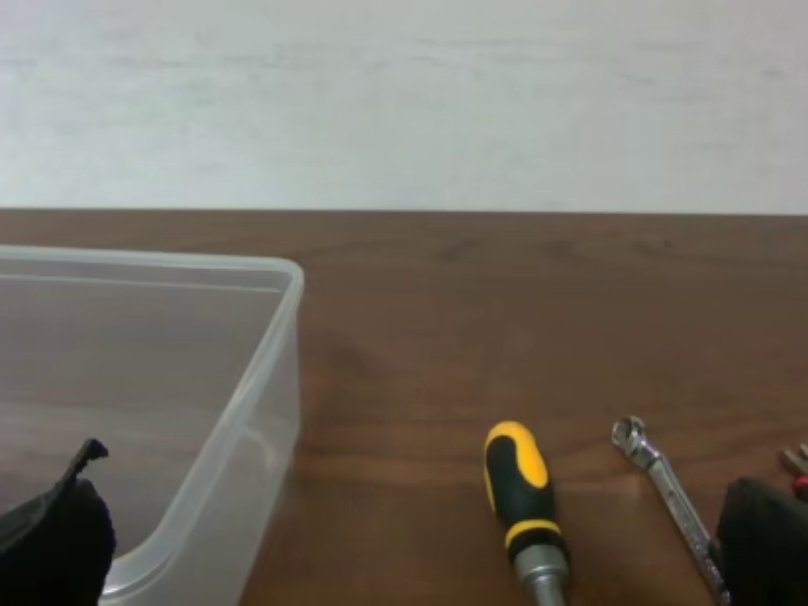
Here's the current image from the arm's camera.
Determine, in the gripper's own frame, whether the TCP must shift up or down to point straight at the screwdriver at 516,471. For pointing at the screwdriver at 516,471, the required vertical shift in the end effector's frame is down.
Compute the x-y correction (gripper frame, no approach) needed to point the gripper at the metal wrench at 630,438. It's 11.7 cm to the right and 13.7 cm down.
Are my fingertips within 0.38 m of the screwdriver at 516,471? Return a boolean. true
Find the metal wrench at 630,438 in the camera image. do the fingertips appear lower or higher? The fingertips are lower in the camera image.
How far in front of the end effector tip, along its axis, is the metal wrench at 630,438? That'd be 20.6 cm.
